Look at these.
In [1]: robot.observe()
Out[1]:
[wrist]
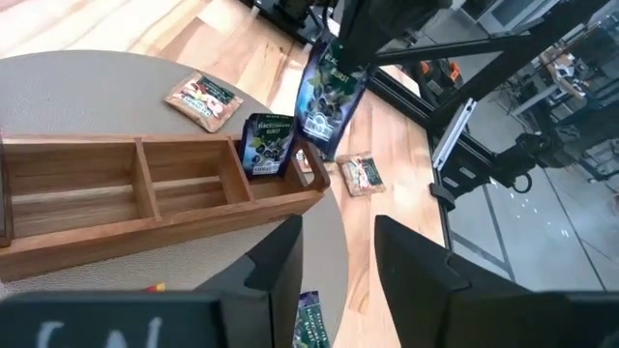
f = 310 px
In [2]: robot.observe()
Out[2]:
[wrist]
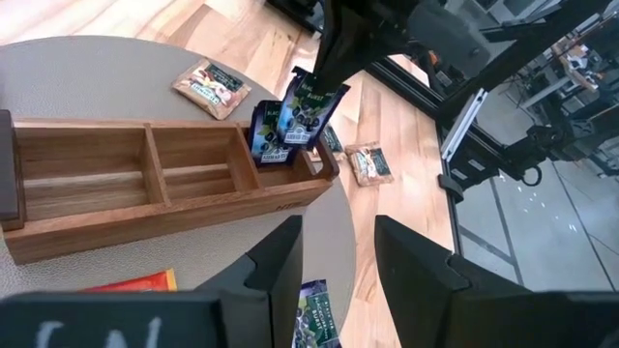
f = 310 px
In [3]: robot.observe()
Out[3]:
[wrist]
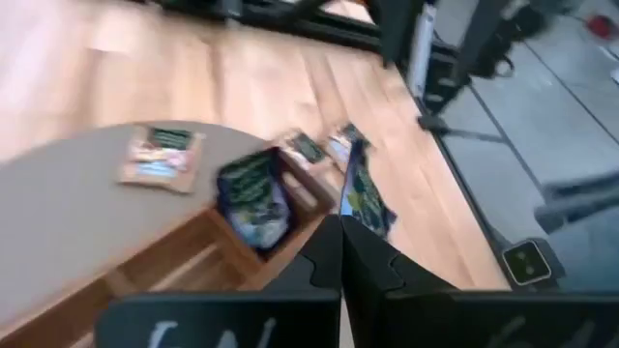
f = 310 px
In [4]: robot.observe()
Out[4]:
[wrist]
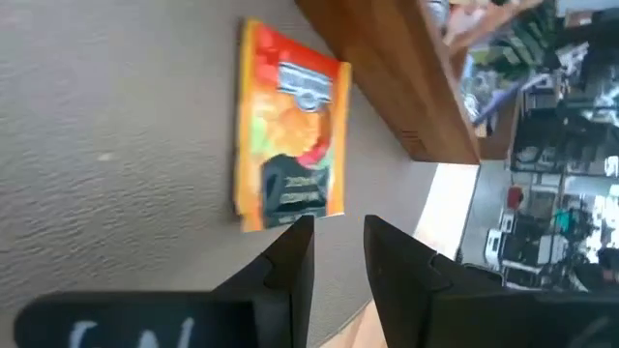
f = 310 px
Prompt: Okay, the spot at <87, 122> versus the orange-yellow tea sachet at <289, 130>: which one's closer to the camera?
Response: The spot at <87, 122>.

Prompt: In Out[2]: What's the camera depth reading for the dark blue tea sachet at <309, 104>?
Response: Approximately 0.27 meters.

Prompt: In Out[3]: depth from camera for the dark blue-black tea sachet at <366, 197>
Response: Approximately 0.15 meters.

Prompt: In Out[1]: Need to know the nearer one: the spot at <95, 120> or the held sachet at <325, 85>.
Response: The held sachet at <325, 85>.

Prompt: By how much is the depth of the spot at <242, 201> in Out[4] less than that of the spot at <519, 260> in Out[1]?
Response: 2.28 meters.

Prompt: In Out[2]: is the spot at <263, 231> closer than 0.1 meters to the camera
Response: No.

